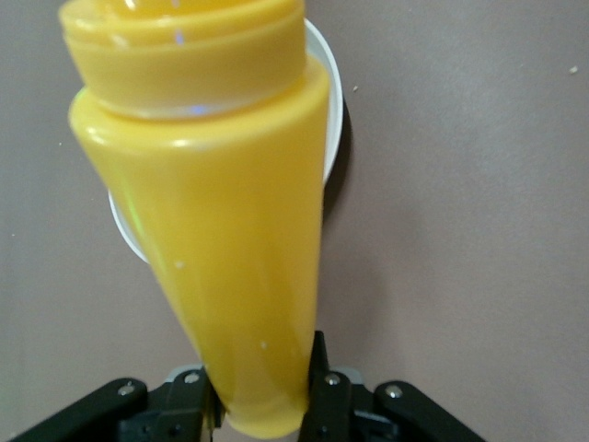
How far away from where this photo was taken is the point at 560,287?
174 millimetres

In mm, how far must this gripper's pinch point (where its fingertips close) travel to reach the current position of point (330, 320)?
65

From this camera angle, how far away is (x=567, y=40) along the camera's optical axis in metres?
0.19

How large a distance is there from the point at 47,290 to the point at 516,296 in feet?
1.28

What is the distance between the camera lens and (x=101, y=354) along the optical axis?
0.30 meters

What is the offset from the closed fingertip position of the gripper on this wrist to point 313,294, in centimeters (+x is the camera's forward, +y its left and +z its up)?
(2.5, -2.0, 2.2)

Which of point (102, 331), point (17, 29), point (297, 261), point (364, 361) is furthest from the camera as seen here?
point (17, 29)

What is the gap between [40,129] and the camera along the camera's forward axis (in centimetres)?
38.2

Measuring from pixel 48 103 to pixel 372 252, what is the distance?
38.5 centimetres

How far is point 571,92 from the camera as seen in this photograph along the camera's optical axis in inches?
7.18

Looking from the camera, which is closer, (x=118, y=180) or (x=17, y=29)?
(x=118, y=180)

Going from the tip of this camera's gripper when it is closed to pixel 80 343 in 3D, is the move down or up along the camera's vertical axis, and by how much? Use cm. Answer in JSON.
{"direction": "down", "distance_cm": 4.7}

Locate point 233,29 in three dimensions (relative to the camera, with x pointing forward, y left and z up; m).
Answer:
(0.060, 0.011, 0.033)

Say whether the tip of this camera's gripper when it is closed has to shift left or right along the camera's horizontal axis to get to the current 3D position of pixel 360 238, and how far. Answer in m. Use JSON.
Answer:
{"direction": "right", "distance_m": 0.050}

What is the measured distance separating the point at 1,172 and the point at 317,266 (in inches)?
16.41

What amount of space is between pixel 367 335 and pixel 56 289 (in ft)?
0.98

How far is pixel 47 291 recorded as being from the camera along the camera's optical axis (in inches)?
13.47

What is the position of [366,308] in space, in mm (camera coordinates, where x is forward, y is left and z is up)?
(212, -42, -52)

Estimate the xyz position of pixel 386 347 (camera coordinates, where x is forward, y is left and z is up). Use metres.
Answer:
(0.205, -0.051, -0.072)

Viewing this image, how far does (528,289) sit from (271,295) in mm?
155

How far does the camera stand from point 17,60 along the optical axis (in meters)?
0.42

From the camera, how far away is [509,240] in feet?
0.61

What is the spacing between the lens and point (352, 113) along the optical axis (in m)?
0.23

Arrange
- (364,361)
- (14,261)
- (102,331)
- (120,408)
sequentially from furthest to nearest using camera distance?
(14,261) → (102,331) → (364,361) → (120,408)

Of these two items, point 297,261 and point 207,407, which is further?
point 297,261

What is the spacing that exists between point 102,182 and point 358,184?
0.24 meters

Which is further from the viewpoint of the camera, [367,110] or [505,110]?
[367,110]
